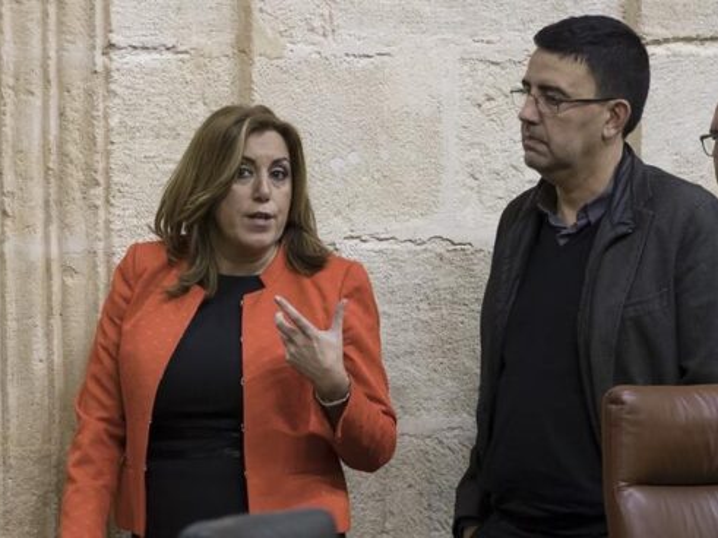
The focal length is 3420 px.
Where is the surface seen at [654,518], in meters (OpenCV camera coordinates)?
(0.52, 0.43, 5.96)

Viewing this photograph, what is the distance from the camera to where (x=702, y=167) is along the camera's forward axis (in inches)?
327

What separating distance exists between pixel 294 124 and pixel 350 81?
18cm

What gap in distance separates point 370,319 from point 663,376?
2.16 feet

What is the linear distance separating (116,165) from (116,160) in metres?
0.01

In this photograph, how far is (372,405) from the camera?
6775mm

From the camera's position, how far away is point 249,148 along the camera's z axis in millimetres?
6974

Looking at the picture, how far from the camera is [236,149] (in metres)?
6.93

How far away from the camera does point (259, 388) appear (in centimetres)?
674

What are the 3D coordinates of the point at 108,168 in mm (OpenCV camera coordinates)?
(-561, -225, 7682)

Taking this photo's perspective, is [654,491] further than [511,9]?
No

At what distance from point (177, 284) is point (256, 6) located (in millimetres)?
1145

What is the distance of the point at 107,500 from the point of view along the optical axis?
7.02 metres

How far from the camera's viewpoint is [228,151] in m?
6.94

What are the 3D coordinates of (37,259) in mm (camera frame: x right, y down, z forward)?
(-715, -21, 7618)

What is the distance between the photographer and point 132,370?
6.88 meters

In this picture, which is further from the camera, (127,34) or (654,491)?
(127,34)

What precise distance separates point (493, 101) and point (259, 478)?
1730mm

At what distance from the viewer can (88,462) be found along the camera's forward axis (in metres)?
7.00

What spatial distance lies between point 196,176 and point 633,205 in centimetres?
91

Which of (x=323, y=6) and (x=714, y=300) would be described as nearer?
(x=714, y=300)
